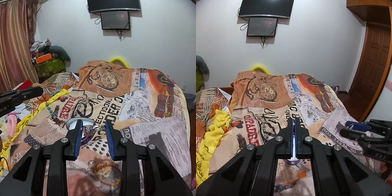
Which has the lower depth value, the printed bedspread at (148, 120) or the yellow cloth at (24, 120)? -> The printed bedspread
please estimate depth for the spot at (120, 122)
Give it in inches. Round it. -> 12 in
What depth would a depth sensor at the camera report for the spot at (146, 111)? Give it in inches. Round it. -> 14 in
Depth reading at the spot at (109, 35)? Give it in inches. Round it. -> 45 in
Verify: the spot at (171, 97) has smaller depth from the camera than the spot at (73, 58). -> Yep
